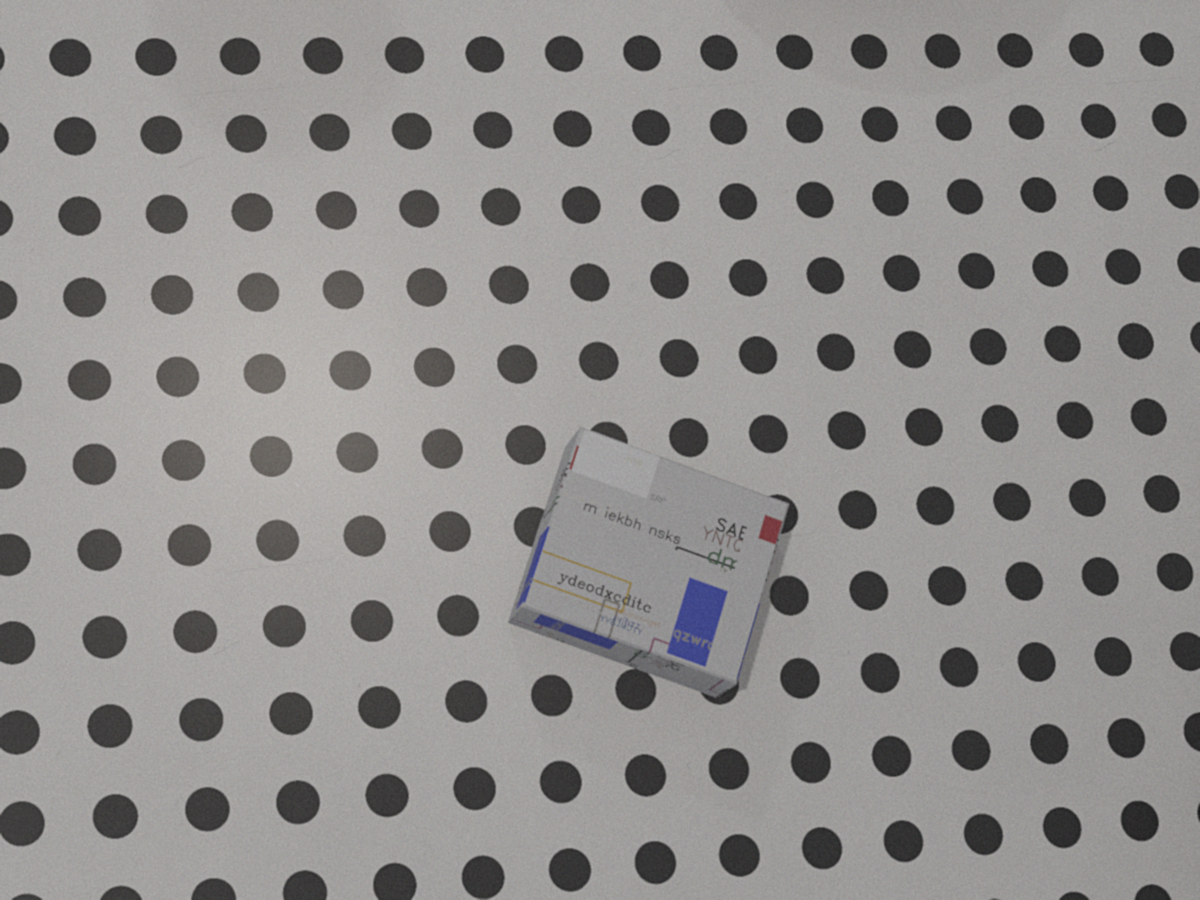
Operator: how far away is the spot at (298, 443) from the camera in this shot
No need to be exact.
Robot: 945 millimetres
Operator: Please tell me the depth of the box at (649, 563) as seen from the camera. No need to be exact.
Robot: 932 millimetres
Operator: does the camera sit more than 2000 millimetres from the spot at (575, 500)
Robot: nope
Operator: Depth to the spot at (54, 467), please. No need to be exact.
Robot: 923 millimetres
Operator: How much distance separates the camera from the spot at (959, 87)? No need to be exact.
Robot: 1048 millimetres
Operator: how far away is the spot at (78, 3) from the camera in this shot
No need to be exact.
Robot: 974 millimetres
Operator: Find the distance between the box at (649, 563) and the spot at (298, 443). No need to be exact.
Robot: 137 millimetres
